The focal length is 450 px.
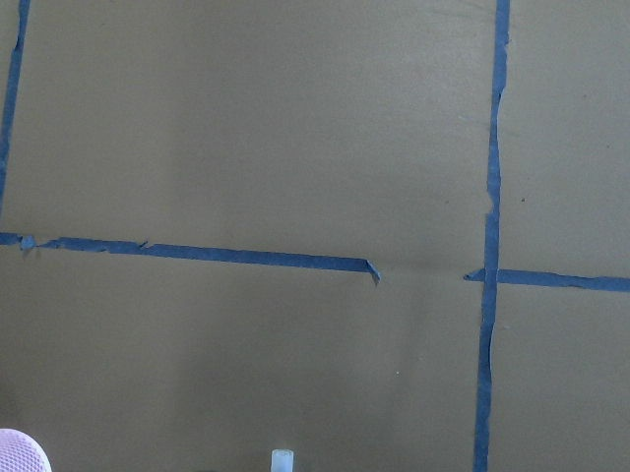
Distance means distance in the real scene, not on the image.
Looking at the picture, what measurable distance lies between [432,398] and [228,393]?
151mm

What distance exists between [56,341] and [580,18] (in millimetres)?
479

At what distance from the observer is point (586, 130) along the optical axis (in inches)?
13.36

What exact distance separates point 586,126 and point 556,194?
0.185 ft

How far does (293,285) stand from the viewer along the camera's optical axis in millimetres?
347

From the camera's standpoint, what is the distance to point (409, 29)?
35.9 centimetres

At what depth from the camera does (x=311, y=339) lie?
0.342 metres

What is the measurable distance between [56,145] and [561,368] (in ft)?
1.405

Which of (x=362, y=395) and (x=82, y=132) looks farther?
(x=82, y=132)

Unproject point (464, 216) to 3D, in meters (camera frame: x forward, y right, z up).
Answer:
(0.341, 0.111, 0.013)

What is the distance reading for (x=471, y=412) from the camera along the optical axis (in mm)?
327

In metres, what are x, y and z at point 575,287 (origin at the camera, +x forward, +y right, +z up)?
(0.330, 0.188, -0.039)

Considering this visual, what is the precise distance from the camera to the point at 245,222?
13.99 inches

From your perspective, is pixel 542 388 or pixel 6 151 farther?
pixel 6 151

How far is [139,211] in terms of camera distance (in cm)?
36.4

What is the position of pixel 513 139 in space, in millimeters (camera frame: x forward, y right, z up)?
(344, 149, 72)

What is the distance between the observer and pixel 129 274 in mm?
359

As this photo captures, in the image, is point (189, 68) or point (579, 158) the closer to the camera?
point (579, 158)

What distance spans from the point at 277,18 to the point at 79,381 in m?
0.329

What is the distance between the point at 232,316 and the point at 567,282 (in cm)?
24.9

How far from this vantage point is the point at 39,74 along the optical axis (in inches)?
15.10
